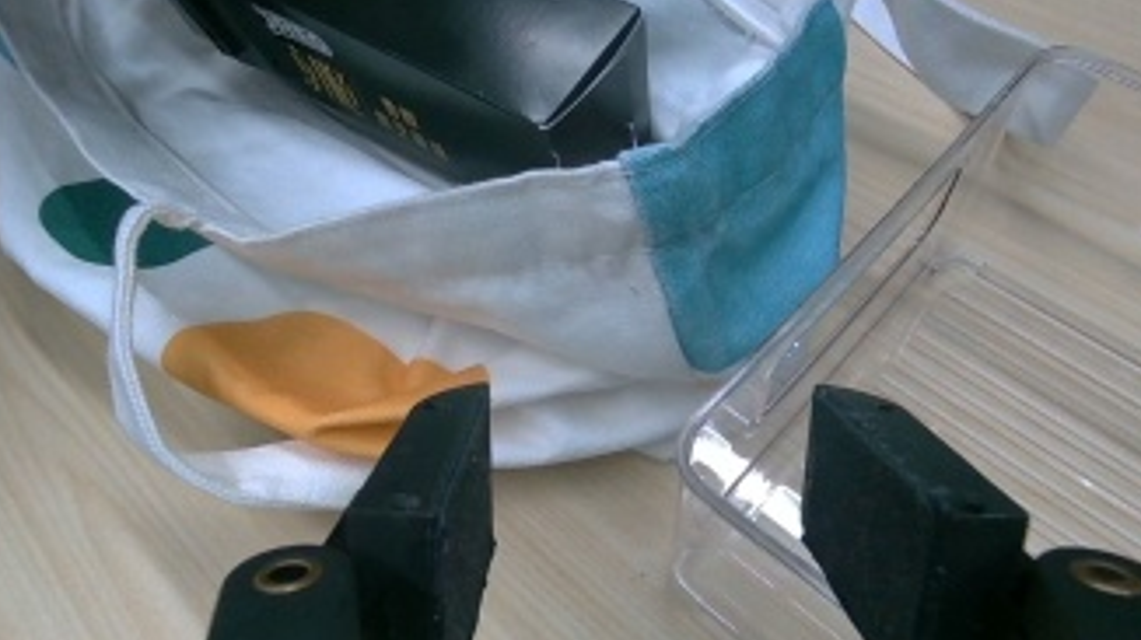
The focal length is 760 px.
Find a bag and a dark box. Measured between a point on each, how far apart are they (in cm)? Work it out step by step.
Bag: at (481, 299), depth ≈ 18.2 cm
Dark box: at (477, 68), depth ≈ 21.7 cm
Difference in the image plane ≈ 7.1 cm
Depth difference = 21.7 − 18.2 = 3.5 cm
Straight-line distance = √(difference in the image plane² + depth difference²) = √(7.1² + 3.5²) = 7.9 cm
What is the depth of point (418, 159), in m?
0.253
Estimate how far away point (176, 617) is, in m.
0.211
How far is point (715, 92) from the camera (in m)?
0.247
